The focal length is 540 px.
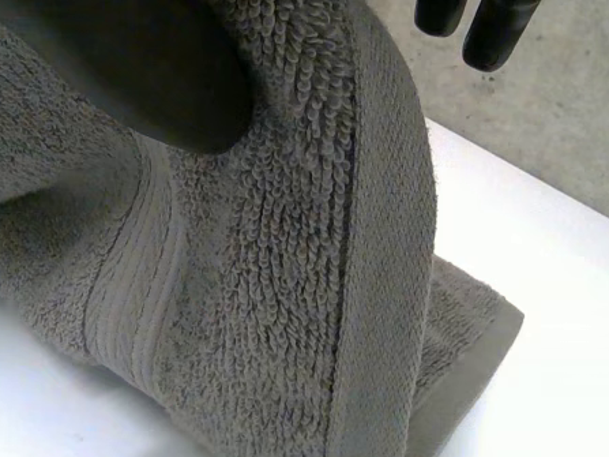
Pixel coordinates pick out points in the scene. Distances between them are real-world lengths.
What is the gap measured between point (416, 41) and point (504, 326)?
44.2cm

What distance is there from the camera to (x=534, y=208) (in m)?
0.571

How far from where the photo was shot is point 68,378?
10.26 inches

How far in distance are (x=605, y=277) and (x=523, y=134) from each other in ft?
0.678

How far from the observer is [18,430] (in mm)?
238

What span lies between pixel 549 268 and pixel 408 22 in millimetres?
362

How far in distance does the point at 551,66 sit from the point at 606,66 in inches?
2.15

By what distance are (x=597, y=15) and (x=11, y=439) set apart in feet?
2.084

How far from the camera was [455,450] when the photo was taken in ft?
1.013

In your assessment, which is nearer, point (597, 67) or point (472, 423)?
point (472, 423)

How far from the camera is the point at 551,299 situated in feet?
1.479

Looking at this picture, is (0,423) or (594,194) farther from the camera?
(594,194)

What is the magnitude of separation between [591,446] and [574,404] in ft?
0.096

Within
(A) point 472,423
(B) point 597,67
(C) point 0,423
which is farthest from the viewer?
(B) point 597,67

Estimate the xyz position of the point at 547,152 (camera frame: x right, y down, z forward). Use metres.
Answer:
(0.281, -0.089, 0.631)

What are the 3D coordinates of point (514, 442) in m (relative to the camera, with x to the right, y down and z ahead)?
(0.121, 0.123, 0.326)

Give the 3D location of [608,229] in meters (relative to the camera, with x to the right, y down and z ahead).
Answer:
(0.319, 0.001, 0.581)

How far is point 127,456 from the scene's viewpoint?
245 millimetres

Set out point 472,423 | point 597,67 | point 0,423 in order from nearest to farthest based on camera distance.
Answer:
point 0,423 < point 472,423 < point 597,67

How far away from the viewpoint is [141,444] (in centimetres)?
25.0

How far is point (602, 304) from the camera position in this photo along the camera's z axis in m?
0.466

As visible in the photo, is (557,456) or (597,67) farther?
(597,67)

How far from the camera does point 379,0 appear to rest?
2.267 feet
